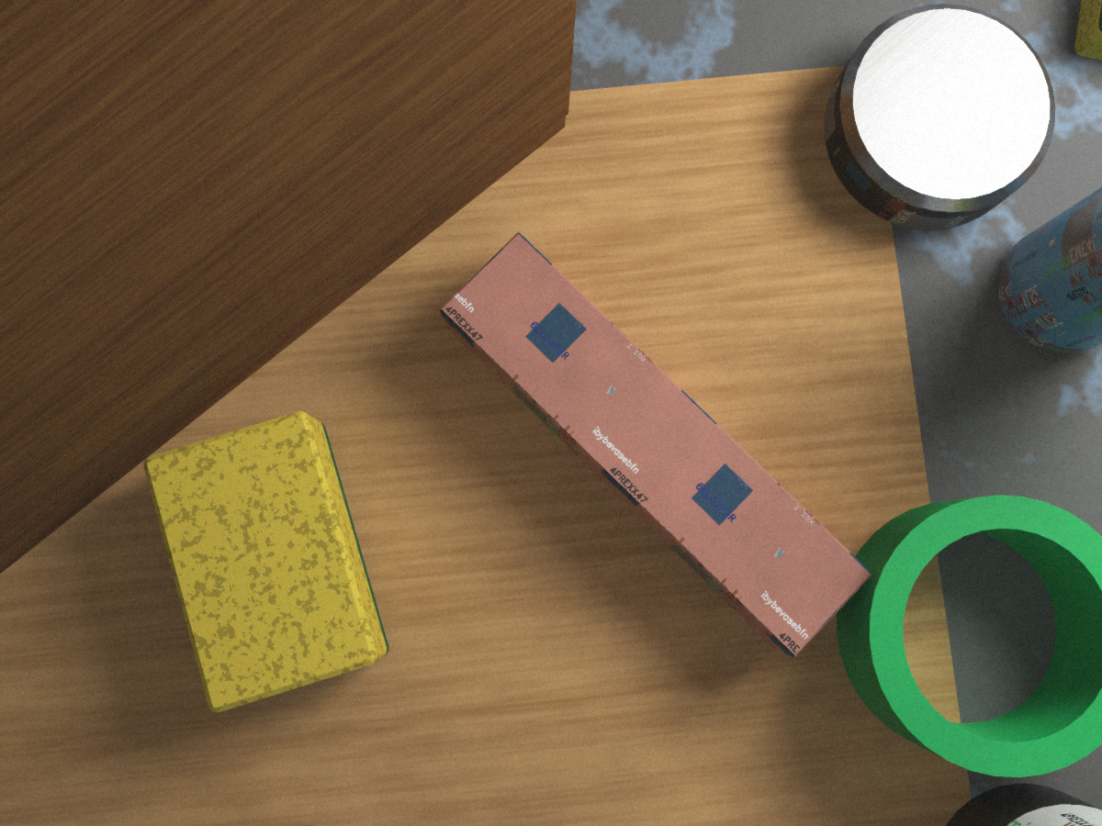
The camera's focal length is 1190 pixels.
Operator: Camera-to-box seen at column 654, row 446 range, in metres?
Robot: 0.445 m.
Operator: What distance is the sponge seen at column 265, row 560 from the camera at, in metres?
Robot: 0.438 m.
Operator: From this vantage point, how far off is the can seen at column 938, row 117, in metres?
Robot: 0.465 m.
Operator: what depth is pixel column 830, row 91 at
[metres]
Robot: 0.502 m.
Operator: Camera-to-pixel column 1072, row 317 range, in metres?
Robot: 0.442 m.
